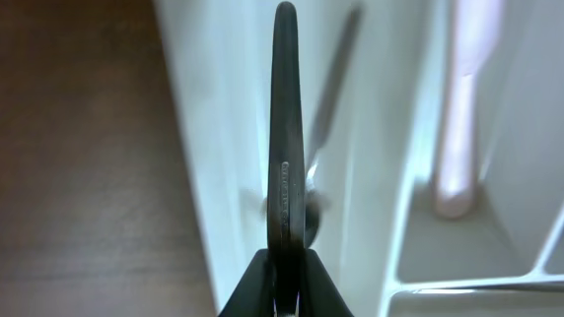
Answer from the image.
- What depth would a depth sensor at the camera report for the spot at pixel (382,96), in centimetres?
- 16 centimeters.
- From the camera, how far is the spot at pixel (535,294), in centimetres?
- 25 centimeters.
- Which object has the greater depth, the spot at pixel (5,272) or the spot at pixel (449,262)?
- The spot at pixel (5,272).
